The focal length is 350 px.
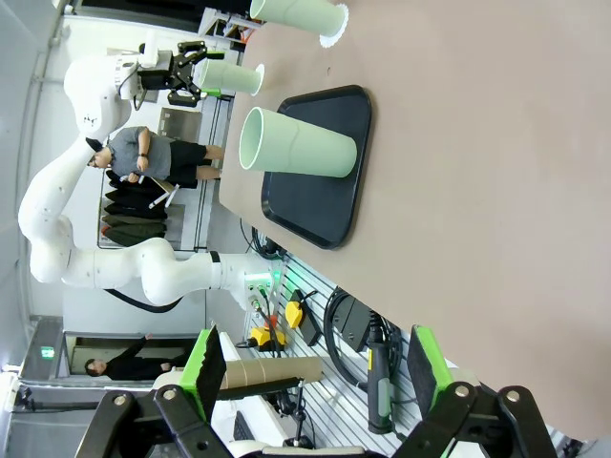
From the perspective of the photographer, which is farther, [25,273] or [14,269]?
[25,273]

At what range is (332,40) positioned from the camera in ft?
1.909

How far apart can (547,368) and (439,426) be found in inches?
10.12

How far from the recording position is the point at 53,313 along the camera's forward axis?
147.48 inches

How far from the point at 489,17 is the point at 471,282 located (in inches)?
11.91

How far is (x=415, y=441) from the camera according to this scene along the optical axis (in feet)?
0.244

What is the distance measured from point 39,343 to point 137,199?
2313 millimetres

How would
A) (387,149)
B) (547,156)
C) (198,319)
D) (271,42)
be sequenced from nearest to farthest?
(547,156) → (387,149) → (271,42) → (198,319)

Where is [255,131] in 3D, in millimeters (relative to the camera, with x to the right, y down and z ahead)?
(-74, -157, 482)

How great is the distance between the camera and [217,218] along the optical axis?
4.237m

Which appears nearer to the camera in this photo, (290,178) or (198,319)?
(290,178)

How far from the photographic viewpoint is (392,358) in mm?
601

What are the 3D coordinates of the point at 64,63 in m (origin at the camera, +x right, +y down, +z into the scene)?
(-2.823, -2.053, 2.951)

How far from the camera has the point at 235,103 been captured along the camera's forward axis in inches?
42.09

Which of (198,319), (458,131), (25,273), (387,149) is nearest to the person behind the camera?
(458,131)

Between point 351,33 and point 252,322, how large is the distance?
865 millimetres

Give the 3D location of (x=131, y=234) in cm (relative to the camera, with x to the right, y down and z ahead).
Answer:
(-206.1, -6.1, 372.8)

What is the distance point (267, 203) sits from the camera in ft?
2.522

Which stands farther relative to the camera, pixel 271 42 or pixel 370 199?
pixel 271 42

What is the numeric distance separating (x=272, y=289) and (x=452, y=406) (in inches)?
37.24

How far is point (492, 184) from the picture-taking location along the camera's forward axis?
31.4cm

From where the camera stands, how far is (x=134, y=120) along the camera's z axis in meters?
3.665

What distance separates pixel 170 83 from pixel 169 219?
3857 mm
